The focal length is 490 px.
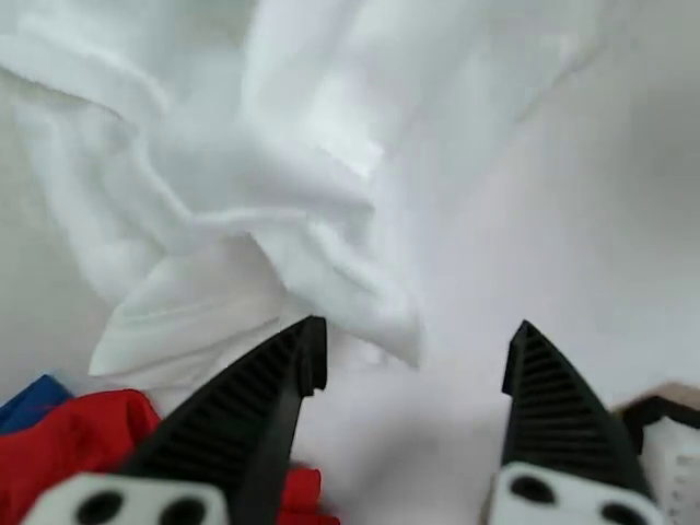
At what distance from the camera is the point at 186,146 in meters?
0.153

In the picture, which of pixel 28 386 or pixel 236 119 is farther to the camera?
pixel 28 386

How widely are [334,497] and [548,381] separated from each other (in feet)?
0.470

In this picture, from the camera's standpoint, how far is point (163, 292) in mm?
169

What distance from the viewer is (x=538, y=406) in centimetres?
9.4

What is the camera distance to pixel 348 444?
202 millimetres

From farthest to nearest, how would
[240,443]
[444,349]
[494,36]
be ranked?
[444,349], [494,36], [240,443]

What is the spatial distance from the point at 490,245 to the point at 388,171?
0.142 ft

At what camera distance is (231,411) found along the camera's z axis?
0.096 m

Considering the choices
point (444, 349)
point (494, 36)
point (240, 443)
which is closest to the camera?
point (240, 443)

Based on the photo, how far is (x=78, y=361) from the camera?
0.193m

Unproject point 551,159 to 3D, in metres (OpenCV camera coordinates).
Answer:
(0.064, -0.033, 0.157)

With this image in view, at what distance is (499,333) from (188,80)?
136 mm

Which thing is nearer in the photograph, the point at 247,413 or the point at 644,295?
the point at 247,413

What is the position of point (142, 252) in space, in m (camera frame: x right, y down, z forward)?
(-0.073, -0.004, 0.176)

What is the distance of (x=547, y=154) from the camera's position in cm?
15.7

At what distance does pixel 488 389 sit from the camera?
0.189 metres

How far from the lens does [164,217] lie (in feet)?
0.537

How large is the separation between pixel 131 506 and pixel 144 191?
117 mm

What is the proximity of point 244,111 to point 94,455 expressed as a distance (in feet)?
0.427

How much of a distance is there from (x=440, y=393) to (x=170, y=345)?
0.101 metres

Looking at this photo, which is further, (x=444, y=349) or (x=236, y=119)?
(x=444, y=349)

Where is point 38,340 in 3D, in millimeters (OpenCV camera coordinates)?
(-120, 29, 191)
